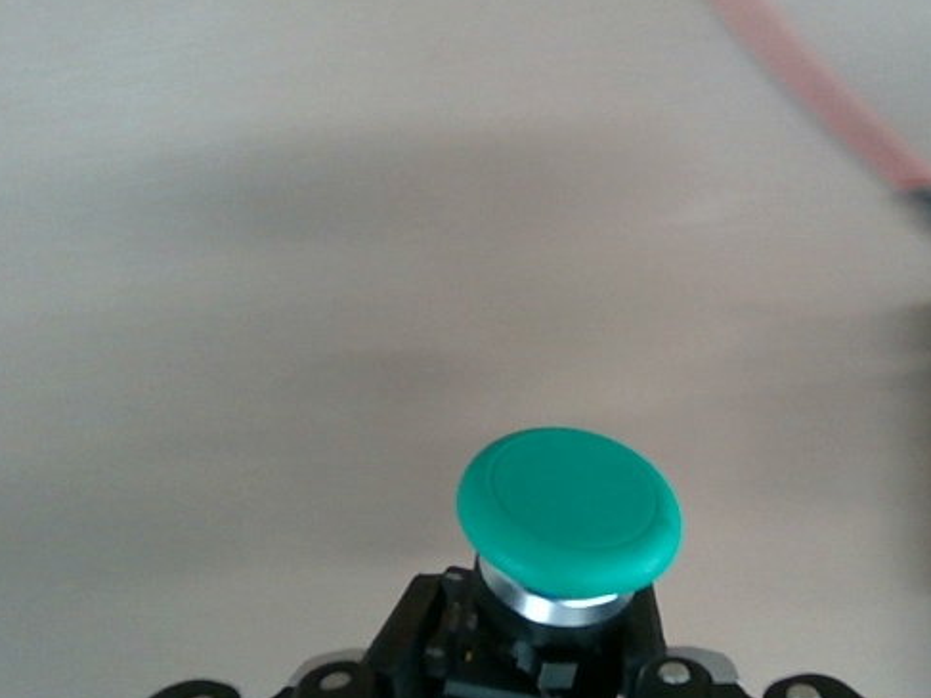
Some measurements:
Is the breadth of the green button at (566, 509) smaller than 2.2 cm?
No.

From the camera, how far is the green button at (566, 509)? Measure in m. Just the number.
0.125

